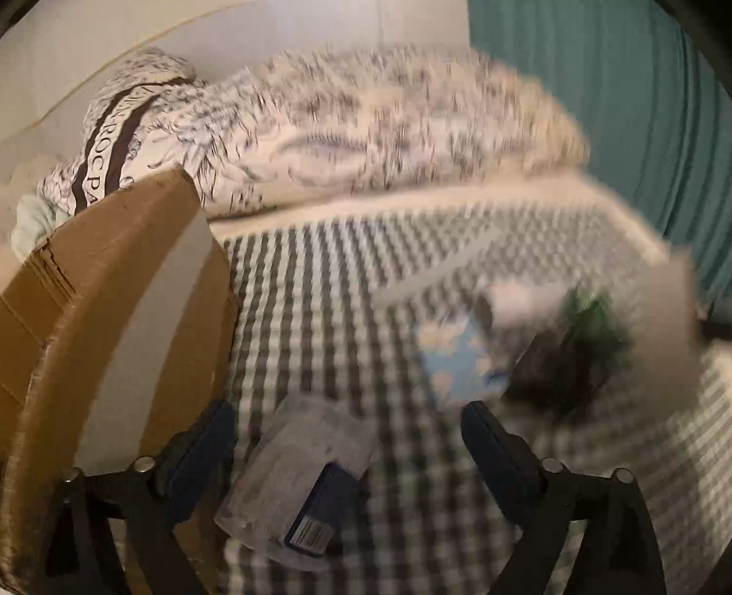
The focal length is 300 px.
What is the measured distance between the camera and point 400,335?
0.808ft

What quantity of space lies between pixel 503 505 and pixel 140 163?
54.3 cm

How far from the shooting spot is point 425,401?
7.84 inches

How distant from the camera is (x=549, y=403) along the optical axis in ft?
0.571

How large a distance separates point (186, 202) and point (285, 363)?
0.149 m

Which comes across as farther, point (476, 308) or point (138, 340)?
point (476, 308)

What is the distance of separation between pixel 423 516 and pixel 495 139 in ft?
1.724

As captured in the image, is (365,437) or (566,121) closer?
(365,437)

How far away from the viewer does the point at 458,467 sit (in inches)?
6.30

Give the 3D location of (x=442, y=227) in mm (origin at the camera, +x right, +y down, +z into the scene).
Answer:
(94, -87, 355)

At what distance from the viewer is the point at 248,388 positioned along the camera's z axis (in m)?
0.214

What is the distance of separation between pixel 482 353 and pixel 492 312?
0.036 meters

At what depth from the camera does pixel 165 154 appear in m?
0.337

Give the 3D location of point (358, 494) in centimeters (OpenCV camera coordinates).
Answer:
(-0.3, 12.0, 15.4)

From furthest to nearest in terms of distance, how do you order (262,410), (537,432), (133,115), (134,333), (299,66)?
1. (299,66)
2. (133,115)
3. (262,410)
4. (537,432)
5. (134,333)

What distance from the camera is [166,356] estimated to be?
4.97 inches

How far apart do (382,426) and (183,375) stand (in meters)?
0.131

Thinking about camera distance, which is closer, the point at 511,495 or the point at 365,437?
the point at 511,495

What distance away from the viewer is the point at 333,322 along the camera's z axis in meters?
0.261

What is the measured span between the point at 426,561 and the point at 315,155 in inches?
17.77

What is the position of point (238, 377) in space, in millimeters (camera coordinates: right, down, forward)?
(-104, 64, 222)

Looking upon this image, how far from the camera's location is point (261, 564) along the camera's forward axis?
0.116 meters

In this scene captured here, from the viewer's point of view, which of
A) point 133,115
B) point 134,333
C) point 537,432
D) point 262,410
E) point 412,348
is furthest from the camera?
point 133,115
